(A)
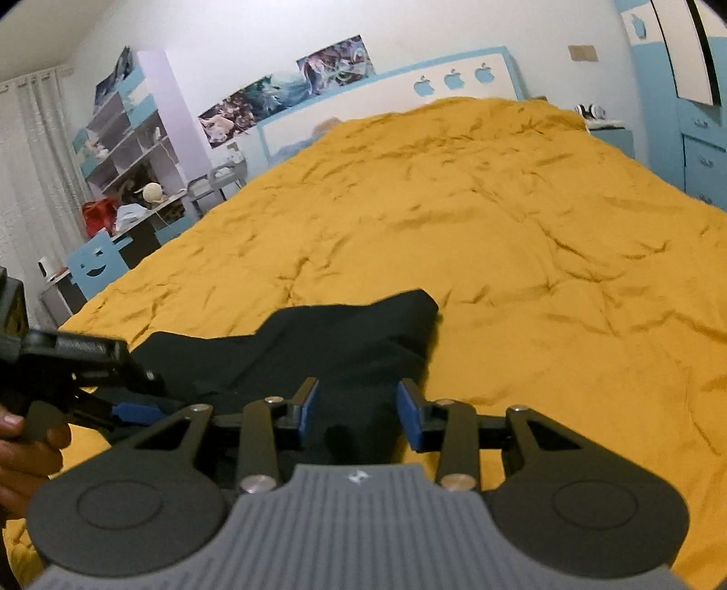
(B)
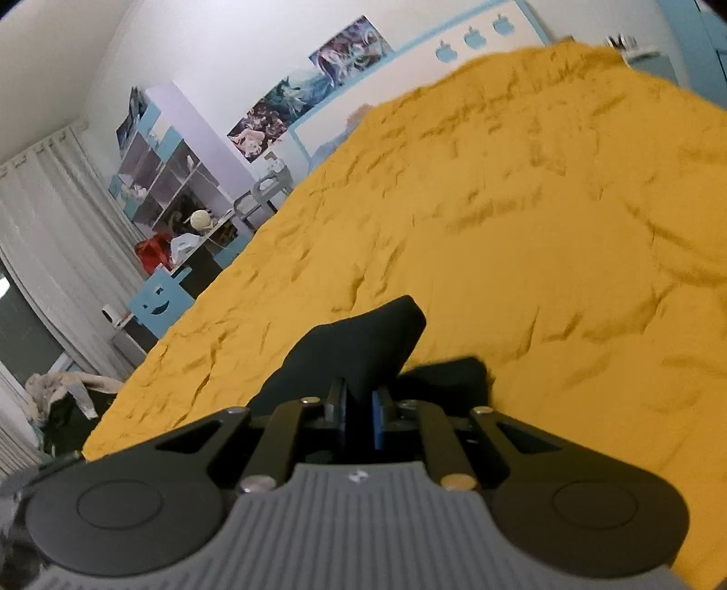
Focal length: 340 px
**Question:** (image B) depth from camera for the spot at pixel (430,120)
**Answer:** 104.8 cm, roughly.

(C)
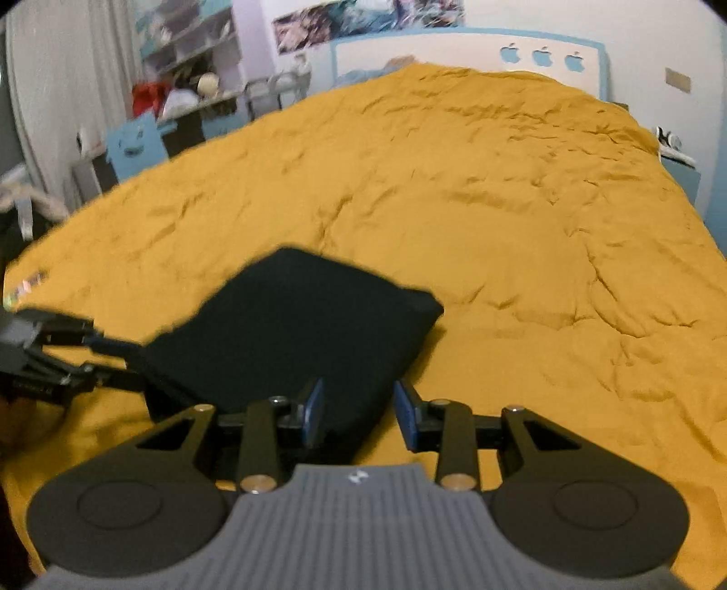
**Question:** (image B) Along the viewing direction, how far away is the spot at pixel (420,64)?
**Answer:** Estimated at 138.4 cm.

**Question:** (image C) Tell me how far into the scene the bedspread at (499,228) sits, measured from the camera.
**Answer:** 37.8 cm.

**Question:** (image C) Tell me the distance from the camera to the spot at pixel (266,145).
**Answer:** It's roughly 92.3 cm from the lens.

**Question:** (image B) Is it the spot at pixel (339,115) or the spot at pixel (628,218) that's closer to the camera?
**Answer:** The spot at pixel (628,218) is closer to the camera.

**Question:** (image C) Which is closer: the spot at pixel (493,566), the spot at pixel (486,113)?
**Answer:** The spot at pixel (493,566) is the nearer one.

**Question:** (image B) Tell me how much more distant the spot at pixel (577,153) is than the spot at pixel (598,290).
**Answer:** By about 15.5 cm.

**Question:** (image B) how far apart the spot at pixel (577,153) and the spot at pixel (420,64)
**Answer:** That's roughly 145.4 cm.

